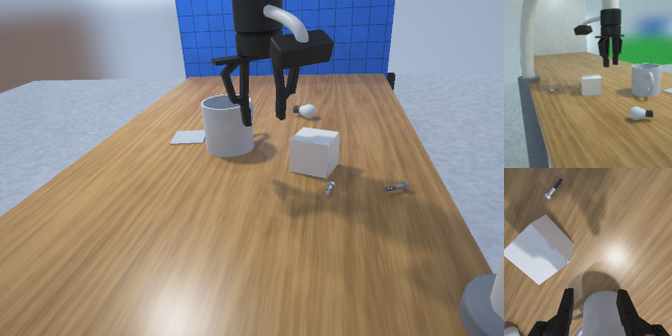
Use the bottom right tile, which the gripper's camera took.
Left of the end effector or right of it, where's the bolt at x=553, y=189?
left
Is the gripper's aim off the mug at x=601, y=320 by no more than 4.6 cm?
no
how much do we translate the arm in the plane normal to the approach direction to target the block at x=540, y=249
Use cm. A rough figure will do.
left: 6, then up: 4
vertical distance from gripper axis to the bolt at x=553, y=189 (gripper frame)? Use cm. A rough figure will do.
up: 10
